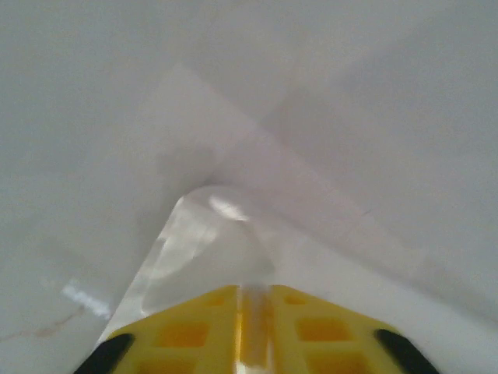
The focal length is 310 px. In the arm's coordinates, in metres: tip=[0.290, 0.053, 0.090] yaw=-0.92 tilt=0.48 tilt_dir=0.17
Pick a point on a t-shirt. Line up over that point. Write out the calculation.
T-shirt: pixel (222, 241)
Spot straight below the gripper: (222, 248)
Gap right in the picture ≈ 0.000 m
Gap up in the picture ≈ 0.003 m
Picture right, in the arm's axes = (cos(yaw), sin(yaw)) = (cos(-0.92), sin(-0.92)) = (0.606, -0.796)
Picture up, in the arm's axes = (-sin(yaw), cos(yaw)) = (0.796, 0.606)
Move = gap right × picture right + gap up × picture up = 0.000 × (0.606, -0.796) + 0.003 × (0.796, 0.606) = (0.002, 0.002) m
Goal = tip + move = (0.290, 0.053) + (0.002, 0.002) = (0.292, 0.055) m
Length of the move = √(0.002² + 0.002²) = 0.003 m
Lined up to begin with (within 0.02 m)? 0.003 < 0.02, so yes
